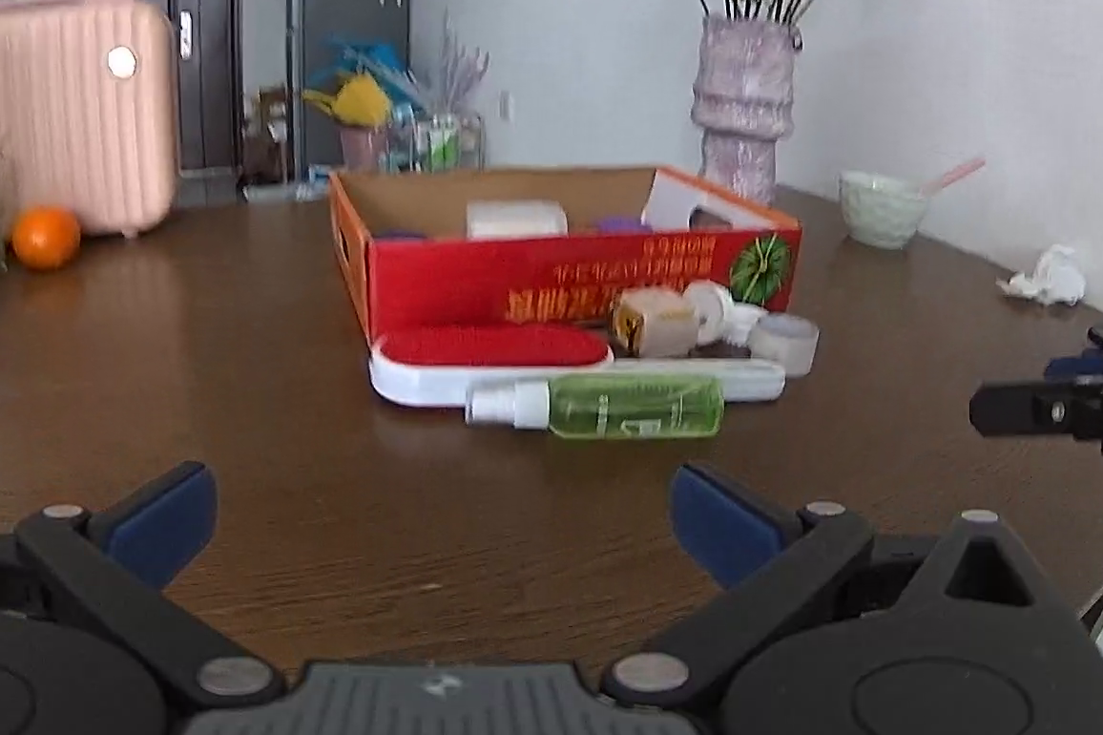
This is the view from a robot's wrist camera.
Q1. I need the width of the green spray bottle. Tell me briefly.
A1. About 3.2 centimetres, judging by the image.

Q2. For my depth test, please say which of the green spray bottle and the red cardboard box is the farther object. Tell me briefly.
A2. The red cardboard box is farther.

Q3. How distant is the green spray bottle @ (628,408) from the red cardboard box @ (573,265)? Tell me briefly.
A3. I'd say 13.3 centimetres.

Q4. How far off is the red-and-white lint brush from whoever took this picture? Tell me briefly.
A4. 37.6 centimetres or so.

